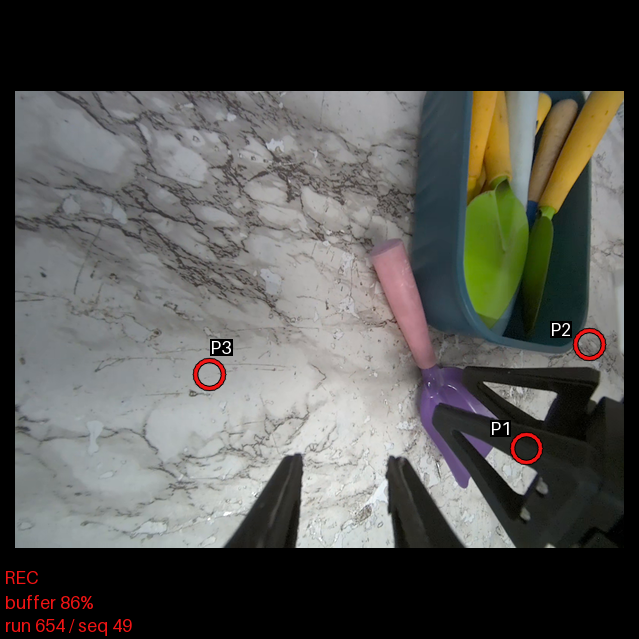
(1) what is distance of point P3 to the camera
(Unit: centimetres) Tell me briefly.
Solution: I'd estimate 16.5 cm.
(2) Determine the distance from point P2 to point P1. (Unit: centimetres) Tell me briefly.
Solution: ~35.5 cm
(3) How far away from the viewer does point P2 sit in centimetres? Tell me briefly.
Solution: I'd say 32.4 cm.
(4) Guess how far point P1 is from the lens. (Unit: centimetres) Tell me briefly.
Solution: Approximately 11.1 cm.
